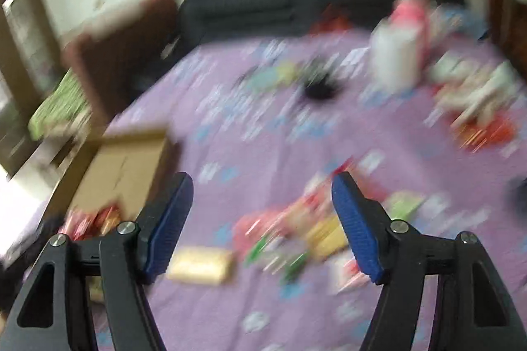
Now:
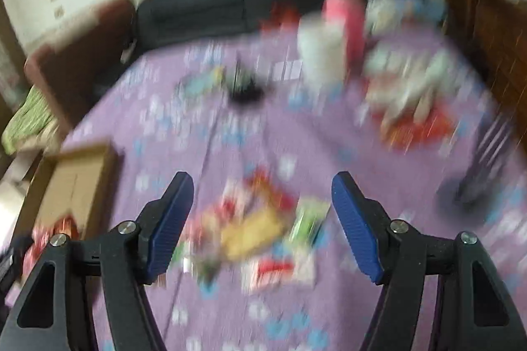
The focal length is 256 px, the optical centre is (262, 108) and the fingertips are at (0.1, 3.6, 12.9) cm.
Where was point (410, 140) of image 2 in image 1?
[481, 143]
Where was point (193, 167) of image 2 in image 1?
[267, 157]
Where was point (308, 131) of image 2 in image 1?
[387, 128]
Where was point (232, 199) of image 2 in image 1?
[316, 193]
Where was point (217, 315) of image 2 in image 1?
[301, 318]
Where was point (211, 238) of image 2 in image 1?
[293, 234]
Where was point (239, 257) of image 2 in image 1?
[325, 254]
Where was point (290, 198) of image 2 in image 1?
[377, 192]
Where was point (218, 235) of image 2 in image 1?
[301, 230]
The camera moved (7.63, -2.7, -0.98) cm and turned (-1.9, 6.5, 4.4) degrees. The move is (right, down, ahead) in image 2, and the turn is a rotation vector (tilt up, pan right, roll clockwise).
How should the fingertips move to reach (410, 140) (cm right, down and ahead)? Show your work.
In image 1: (481, 143)
Lens distortion: too large to triangulate
Depth ≈ 30.1 cm
Right of the camera ≈ 19.9 cm
Down from the camera ≈ 4.4 cm
From the fingertips = (right, down, depth) - fingertips = (19.9, 4.4, 30.1) - (0.1, 3.6, 12.9) = (19.8, 0.8, 17.2) cm
Between the fingers? no
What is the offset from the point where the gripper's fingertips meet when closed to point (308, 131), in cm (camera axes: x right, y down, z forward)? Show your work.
In image 1: (387, 128)
Lens distortion: too large to triangulate
Depth ≈ 36.5 cm
Right of the camera = (x - centre x) · depth / focal length = (308 - 262) · 36.5 / 256 = 6.6 cm
Down from the camera = (y - centre y) · depth / focal length = (131 - 108) · 36.5 / 256 = 3.3 cm
From the fingertips = (right, down, depth) - fingertips = (6.6, 3.3, 36.5) - (0.1, 3.6, 12.9) = (6.5, -0.3, 23.6) cm
Between the fingers? no
